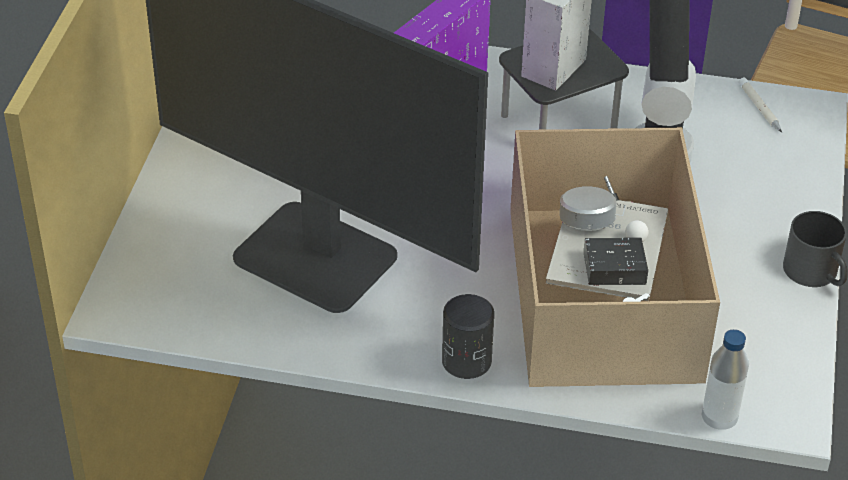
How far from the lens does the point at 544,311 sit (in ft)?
8.276

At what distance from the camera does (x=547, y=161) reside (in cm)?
282.9

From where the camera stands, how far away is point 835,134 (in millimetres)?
3054

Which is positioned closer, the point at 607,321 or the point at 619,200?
the point at 607,321

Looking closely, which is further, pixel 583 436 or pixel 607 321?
pixel 583 436

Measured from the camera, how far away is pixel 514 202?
9.268 ft

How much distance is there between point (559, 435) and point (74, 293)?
139.4 centimetres

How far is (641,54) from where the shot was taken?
4012 mm

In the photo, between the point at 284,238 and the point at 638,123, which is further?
the point at 638,123

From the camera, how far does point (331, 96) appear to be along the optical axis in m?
2.561

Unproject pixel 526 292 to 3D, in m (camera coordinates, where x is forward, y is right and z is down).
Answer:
(2.647, 0.151, 0.077)

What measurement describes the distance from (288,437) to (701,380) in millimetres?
1361

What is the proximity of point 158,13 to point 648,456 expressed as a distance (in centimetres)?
159.9

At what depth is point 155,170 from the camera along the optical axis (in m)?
2.966

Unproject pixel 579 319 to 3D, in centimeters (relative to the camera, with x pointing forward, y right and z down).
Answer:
(253.7, 21.9, 11.2)

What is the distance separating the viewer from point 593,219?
2.688 meters

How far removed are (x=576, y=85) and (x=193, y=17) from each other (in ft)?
2.178
